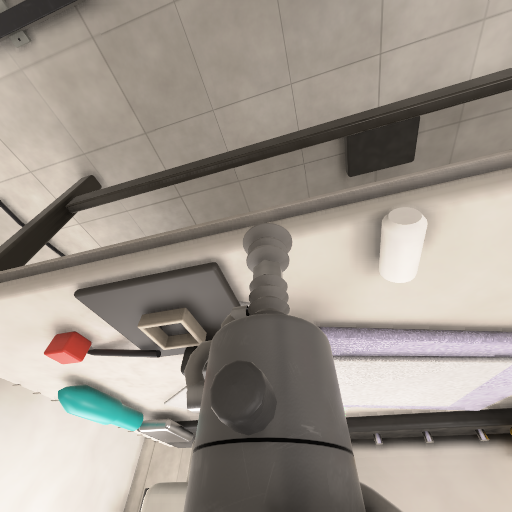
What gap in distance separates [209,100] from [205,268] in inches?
31.73

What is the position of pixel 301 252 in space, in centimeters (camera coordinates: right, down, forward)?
(7.1, -0.5, 38.3)

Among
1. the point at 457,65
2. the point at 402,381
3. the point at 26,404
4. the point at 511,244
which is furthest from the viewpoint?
the point at 26,404

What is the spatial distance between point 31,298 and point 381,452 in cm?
118.5

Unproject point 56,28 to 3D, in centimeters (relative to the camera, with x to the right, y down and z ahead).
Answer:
(-64.0, -73.0, 79.4)

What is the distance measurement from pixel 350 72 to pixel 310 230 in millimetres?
816

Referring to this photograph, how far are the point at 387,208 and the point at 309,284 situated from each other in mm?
172

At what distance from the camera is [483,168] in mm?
339

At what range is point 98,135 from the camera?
3.324 ft

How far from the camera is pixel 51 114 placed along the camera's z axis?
964 millimetres

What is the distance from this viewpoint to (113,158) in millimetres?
1077

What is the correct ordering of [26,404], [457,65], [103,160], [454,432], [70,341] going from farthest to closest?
[26,404] > [103,160] > [454,432] > [457,65] > [70,341]

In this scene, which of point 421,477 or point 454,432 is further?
point 454,432

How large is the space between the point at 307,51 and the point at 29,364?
1272 mm

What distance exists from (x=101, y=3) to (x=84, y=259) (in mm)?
837

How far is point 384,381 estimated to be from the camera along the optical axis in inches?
24.19

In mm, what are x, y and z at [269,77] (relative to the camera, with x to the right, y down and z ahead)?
(48, -628, 870)

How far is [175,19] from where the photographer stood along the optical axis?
0.77 metres

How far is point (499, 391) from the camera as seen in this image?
681mm

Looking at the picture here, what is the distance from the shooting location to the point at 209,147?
103.7 centimetres

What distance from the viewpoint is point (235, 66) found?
2.792 feet

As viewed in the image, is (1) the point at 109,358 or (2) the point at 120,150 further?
(2) the point at 120,150

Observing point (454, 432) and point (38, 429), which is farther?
point (38, 429)
